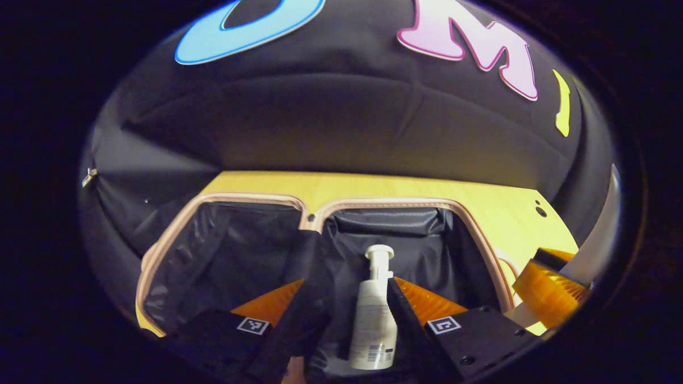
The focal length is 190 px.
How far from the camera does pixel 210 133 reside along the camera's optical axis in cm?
32.3

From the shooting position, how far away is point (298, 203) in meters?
0.283

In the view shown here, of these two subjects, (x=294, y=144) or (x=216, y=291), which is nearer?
(x=216, y=291)

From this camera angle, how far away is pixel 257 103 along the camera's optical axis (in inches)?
10.49

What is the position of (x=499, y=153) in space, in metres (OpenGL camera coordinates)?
(0.389, 0.116, -0.322)

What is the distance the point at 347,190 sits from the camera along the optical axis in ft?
1.378

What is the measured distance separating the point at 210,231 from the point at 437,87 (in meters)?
0.460

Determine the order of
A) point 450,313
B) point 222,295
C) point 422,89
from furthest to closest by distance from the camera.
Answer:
point 422,89 → point 222,295 → point 450,313

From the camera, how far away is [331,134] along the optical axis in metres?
0.341

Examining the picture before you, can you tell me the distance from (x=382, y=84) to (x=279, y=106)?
0.581 feet

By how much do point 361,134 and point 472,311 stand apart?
0.342m

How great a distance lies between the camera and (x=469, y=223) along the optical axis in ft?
0.707

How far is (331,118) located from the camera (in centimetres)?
30.4

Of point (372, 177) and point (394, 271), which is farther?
point (372, 177)

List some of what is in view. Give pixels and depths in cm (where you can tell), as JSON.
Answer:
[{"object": "suitcase", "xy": [313, 215], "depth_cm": 25.2}, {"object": "pale tube", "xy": [596, 236]}, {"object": "white pump bottle", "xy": [374, 321]}]

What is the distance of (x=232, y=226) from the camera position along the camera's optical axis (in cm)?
25.9

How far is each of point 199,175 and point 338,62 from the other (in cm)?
52.0

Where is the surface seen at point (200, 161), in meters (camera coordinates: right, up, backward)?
(-0.415, 0.107, -0.411)
